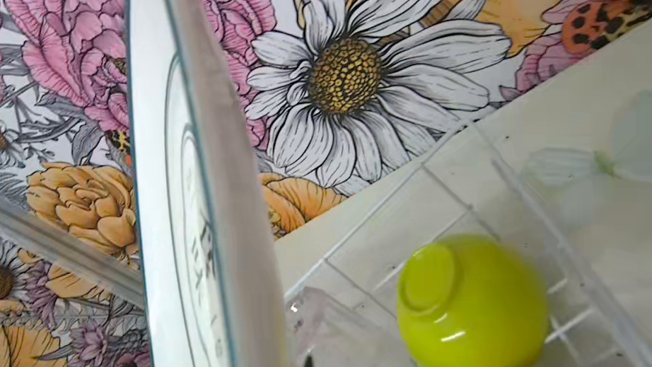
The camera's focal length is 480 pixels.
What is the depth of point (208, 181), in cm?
7.0
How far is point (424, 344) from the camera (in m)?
0.33
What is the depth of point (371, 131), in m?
0.58
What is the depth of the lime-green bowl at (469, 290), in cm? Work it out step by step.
Real size ≈ 10.0 cm
Edge pixels: (409, 351), (534, 270)
Apparent size = sqrt((534 - 409)^2 + (351 - 270)^2) = 149 px
Depth = focal length * real size / apparent size = 480 * 10.0 / 149 = 32.2 cm
